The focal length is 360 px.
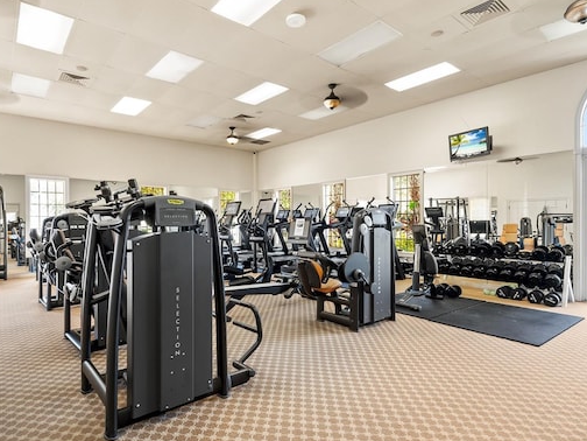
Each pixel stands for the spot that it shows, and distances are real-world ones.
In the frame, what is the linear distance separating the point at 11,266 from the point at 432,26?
436 inches

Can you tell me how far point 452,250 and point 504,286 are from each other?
3.41ft

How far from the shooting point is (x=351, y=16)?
432cm

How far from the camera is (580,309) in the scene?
204 inches

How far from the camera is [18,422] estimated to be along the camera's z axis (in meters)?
2.24

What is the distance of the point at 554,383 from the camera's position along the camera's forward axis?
289 cm

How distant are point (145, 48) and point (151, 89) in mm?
1624

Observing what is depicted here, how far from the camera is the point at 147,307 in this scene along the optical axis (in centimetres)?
217

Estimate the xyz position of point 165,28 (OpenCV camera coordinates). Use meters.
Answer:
(-1.64, -2.46, 4.48)

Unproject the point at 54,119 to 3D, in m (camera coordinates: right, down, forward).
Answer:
(-5.76, -2.42, 8.32)

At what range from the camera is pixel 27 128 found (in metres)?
8.12

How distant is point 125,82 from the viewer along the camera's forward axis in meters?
6.17

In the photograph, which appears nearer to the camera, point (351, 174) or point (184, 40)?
point (184, 40)

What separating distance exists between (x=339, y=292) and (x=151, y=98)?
5218mm

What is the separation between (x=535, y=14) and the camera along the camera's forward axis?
14.4 ft

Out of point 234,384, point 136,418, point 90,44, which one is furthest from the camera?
point 90,44

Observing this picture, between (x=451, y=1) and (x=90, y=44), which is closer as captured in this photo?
(x=451, y=1)

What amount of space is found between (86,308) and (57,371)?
115 centimetres

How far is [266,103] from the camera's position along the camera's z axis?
747cm

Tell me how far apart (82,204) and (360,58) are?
4.40m

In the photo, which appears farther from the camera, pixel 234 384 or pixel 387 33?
pixel 387 33

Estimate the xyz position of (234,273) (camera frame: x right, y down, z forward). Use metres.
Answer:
(-1.20, 1.07, 7.15)

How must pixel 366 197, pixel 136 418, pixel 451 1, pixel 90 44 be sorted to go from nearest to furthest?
pixel 136 418 → pixel 451 1 → pixel 90 44 → pixel 366 197
